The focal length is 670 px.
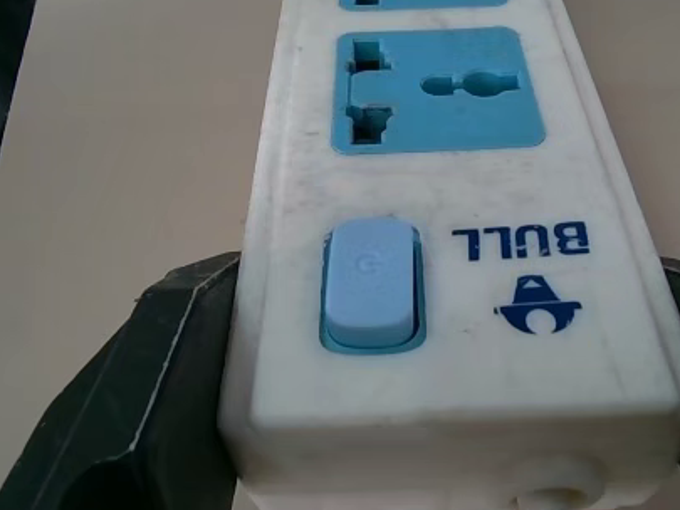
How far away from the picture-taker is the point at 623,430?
2.76 inches

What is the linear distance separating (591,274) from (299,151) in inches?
1.77

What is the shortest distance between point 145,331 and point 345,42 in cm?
6.6

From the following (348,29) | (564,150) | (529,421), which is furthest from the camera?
(348,29)

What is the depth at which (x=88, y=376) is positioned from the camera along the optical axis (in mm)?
67

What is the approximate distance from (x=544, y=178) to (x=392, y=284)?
0.03m

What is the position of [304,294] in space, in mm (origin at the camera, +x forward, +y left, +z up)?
(81, 4, -5)

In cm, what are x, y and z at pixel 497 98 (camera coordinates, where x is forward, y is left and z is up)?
(10.2, -2.5, 2.5)

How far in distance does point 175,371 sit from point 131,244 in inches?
3.14

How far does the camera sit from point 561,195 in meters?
0.09

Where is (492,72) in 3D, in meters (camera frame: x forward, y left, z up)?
(0.106, -0.025, 0.030)

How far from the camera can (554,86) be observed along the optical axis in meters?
0.10

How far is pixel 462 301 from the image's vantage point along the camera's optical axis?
3.07 inches

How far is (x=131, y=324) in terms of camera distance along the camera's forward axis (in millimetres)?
73

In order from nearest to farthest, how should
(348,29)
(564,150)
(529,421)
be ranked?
(529,421), (564,150), (348,29)

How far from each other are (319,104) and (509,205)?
3.6cm

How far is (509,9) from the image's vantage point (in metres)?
0.12

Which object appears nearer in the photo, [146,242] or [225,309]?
[225,309]

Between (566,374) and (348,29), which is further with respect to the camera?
(348,29)

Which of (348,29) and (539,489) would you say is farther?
(348,29)

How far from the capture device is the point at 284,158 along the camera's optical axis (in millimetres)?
98

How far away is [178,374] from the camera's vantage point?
0.220 feet

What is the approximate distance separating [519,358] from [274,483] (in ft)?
0.10
